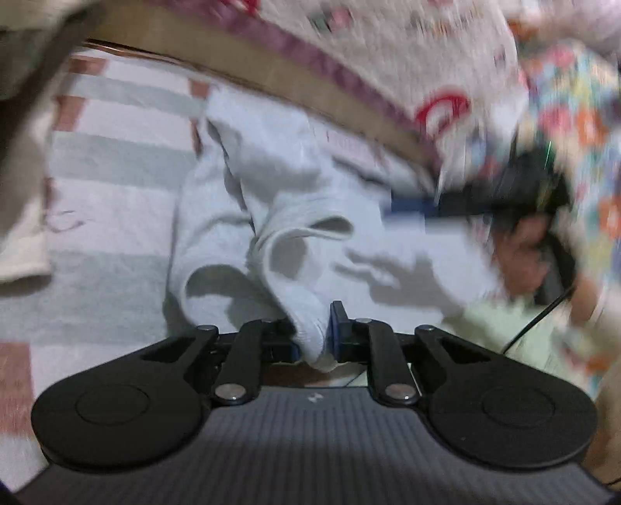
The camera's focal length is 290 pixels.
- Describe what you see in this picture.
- A black gripper pinches a pale cloth on a striped and checked fabric surface, while a hand holds another black device at the right, near some colourful patterned fabrics.
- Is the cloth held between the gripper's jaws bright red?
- No, it's white or pale grey.
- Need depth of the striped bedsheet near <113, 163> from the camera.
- 0.189 m.
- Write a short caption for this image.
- A black gripper takes hold of a pale, crumpled cloth.
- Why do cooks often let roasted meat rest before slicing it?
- Resting helps the meat keep more of its juices when it is cut.
